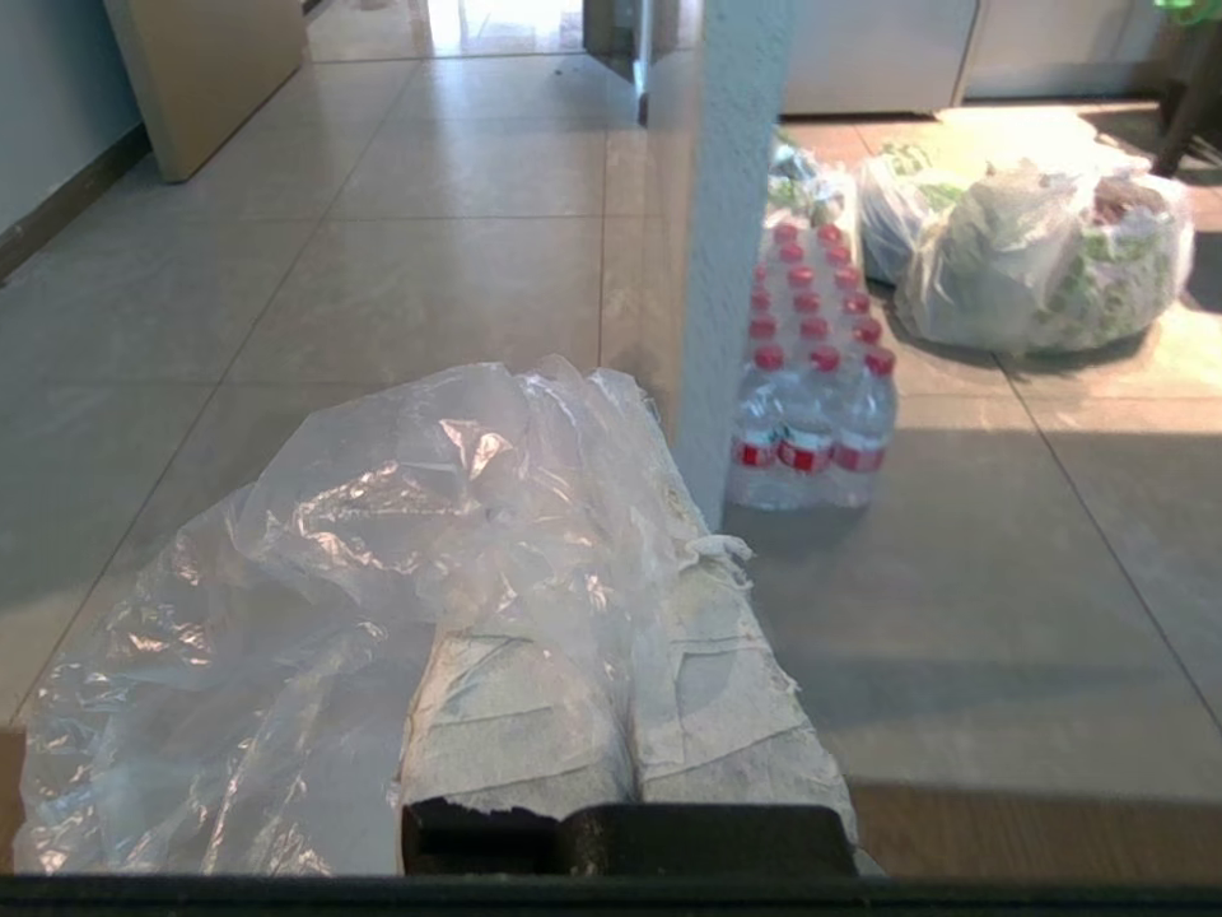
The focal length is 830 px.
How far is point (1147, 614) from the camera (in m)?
0.895
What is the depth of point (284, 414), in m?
1.252
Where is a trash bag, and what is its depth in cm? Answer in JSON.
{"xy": [1054, 259], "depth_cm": 115.7}
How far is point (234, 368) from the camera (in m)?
1.367
